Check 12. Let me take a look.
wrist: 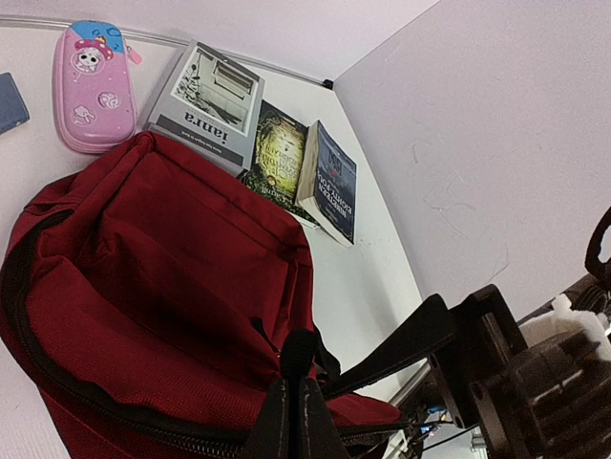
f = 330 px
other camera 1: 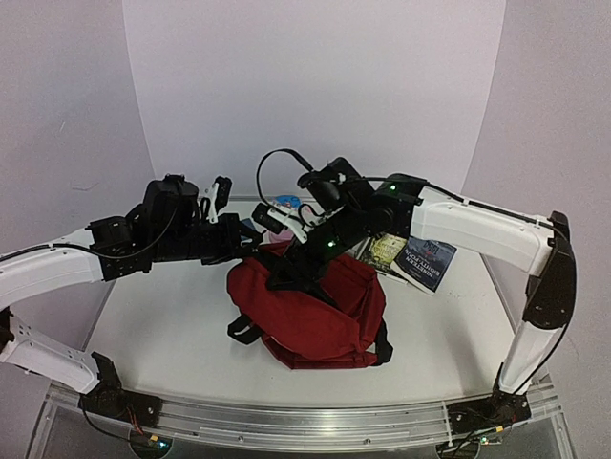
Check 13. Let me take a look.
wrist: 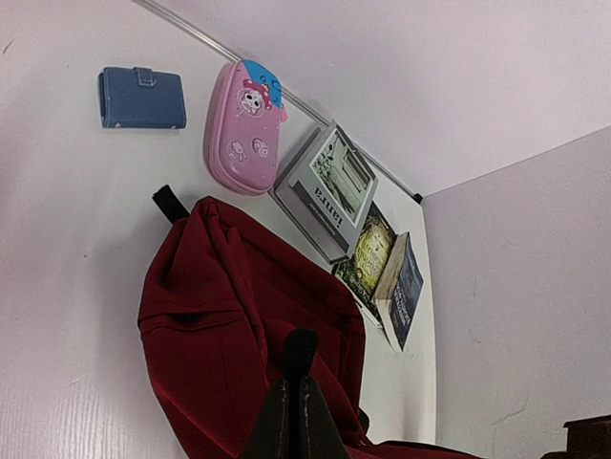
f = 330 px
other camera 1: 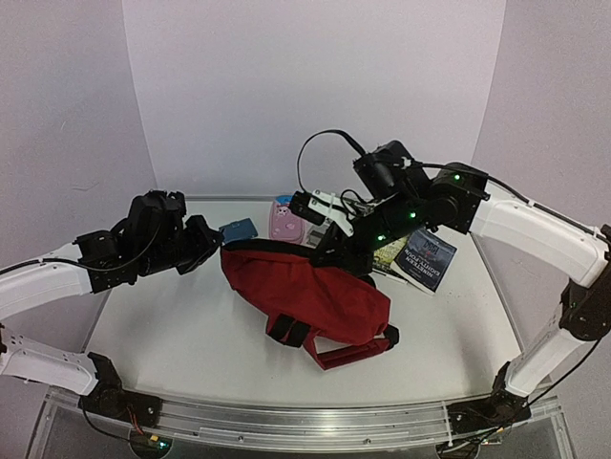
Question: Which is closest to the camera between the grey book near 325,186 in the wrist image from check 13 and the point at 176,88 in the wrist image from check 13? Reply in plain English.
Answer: Going with the point at 176,88 in the wrist image from check 13.

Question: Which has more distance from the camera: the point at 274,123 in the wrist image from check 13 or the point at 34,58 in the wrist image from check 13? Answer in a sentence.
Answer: My answer is the point at 274,123 in the wrist image from check 13.

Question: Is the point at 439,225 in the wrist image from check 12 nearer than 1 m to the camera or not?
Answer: yes

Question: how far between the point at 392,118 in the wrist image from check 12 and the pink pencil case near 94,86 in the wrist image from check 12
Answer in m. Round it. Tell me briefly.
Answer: Straight line: 0.65 m.

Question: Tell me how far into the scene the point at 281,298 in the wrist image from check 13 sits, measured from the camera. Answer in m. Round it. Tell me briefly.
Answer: Estimated at 0.39 m.

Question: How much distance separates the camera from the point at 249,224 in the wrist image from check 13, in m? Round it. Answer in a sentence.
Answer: The camera is 0.37 m from the point at 249,224 in the wrist image from check 13.

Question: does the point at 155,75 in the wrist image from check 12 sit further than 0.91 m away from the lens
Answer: no

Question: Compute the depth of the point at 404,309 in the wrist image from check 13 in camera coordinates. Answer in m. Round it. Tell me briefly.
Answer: 0.61 m or so.

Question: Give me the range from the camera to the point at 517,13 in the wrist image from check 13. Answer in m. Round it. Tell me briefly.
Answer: Approximately 0.38 m.

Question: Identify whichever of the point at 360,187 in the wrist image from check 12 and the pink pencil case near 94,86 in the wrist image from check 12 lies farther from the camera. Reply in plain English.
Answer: Looks like the point at 360,187 in the wrist image from check 12.

